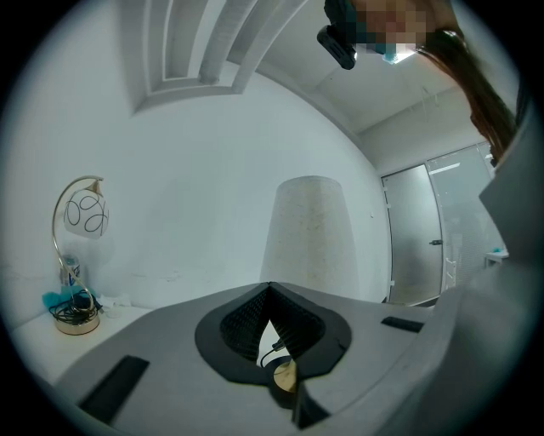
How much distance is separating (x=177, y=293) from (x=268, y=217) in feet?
1.651

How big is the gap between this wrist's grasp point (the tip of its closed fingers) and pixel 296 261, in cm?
3.2

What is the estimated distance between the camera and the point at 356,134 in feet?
6.748

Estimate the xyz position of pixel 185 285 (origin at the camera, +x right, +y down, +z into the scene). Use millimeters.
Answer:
(-326, 253, 397)

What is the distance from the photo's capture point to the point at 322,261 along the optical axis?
0.129m

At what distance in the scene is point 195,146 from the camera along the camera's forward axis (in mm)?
481

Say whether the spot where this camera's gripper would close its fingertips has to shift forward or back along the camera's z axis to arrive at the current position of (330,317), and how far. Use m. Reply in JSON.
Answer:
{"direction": "back", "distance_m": 0.058}

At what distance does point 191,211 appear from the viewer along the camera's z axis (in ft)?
1.477

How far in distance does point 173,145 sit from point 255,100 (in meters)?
0.637

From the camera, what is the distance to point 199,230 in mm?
456

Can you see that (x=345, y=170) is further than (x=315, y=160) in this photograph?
Yes

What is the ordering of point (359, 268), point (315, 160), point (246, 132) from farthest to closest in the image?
point (359, 268) → point (315, 160) → point (246, 132)

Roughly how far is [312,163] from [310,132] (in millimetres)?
333

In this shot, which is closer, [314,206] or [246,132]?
[314,206]

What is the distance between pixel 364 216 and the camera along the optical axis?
1221 mm

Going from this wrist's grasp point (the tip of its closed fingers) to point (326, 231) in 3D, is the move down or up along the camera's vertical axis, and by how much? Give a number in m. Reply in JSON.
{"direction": "up", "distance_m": 0.039}

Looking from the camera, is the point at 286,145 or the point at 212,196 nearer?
the point at 212,196

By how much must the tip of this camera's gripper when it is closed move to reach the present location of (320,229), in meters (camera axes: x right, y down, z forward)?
(0.047, -0.041, 0.031)

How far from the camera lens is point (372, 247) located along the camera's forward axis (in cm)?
127.0

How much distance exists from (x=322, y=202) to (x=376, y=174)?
2.721 meters

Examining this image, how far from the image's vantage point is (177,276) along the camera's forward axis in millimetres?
388

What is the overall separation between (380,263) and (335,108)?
259.8 cm

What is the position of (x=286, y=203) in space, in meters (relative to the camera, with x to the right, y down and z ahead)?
(0.018, -0.020, 0.170)

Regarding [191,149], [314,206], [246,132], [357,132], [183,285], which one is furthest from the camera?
[357,132]

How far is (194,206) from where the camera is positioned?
0.458m

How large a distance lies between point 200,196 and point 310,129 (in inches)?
40.95

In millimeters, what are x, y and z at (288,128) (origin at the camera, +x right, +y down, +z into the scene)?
(116, -647, 805)
